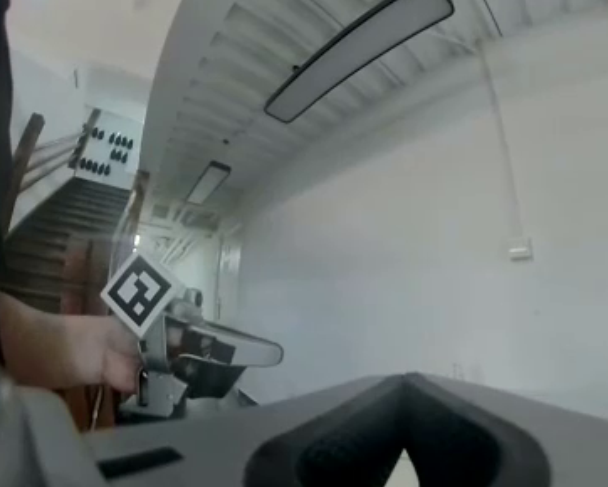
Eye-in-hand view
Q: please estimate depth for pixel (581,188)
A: 56.5 centimeters
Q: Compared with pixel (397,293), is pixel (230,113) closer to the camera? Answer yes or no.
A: no
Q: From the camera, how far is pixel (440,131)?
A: 118.9 centimeters
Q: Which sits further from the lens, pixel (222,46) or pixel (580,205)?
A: pixel (222,46)
